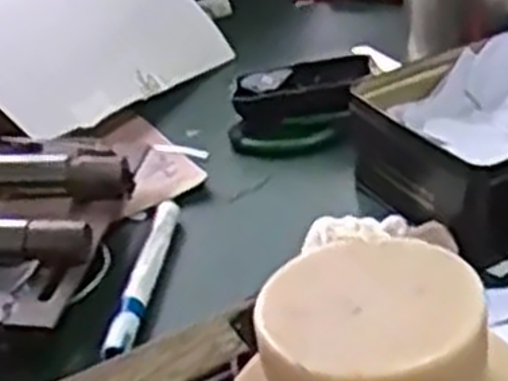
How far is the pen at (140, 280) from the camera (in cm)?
61.9
